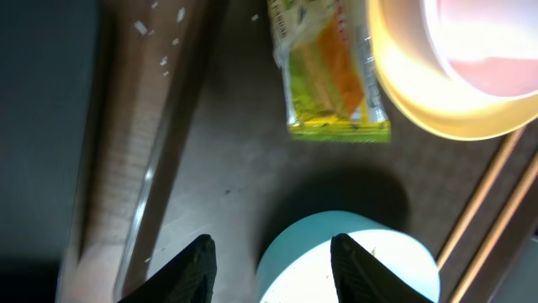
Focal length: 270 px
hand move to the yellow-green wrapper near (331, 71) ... right 3.3 cm, up 4.7 cm, forward 7.8 cm
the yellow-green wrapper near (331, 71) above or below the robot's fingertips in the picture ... above
